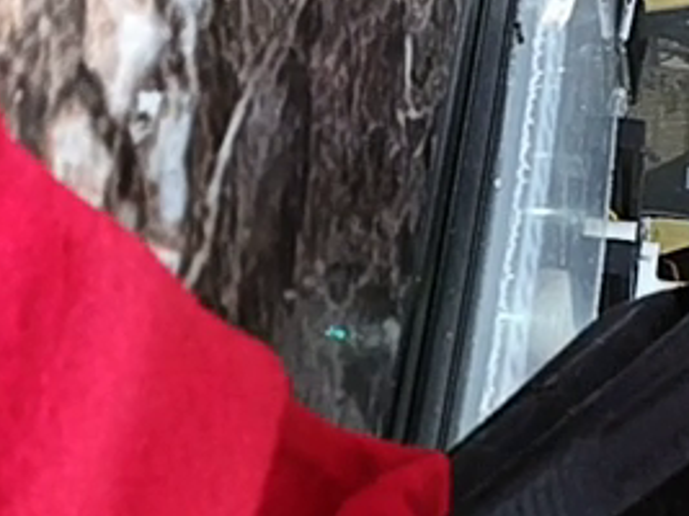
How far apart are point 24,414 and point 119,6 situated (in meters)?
0.035

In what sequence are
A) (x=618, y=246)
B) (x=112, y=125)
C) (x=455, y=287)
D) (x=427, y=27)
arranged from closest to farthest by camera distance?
(x=112, y=125)
(x=427, y=27)
(x=455, y=287)
(x=618, y=246)

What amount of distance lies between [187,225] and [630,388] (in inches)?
2.11

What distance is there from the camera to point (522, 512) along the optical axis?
0.300 ft

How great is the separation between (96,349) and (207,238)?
3.1 centimetres

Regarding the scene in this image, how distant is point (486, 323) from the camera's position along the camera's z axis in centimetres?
22.0

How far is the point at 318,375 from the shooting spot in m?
0.119

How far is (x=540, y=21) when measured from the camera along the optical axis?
10.12 inches

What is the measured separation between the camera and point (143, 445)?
64 millimetres

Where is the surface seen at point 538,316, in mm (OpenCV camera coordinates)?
(67, 19, 300)

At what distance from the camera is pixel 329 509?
9.6cm

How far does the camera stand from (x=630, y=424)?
0.094 m

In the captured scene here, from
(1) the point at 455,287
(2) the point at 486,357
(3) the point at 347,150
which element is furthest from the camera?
(2) the point at 486,357

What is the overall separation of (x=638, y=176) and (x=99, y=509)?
30.31 inches

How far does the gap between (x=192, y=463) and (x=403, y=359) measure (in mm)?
93

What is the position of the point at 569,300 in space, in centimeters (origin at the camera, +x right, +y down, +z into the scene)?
(10.7, 1.9, 41.4)

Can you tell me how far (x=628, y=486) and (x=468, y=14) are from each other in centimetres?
12.2

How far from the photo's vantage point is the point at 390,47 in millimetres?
139

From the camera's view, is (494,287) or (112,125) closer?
(112,125)

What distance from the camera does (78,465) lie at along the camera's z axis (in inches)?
2.17

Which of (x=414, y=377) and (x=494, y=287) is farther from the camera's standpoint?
(x=494, y=287)

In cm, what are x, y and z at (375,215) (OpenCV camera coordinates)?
(0.5, -0.7, 13.7)

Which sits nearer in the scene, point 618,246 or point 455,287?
point 455,287
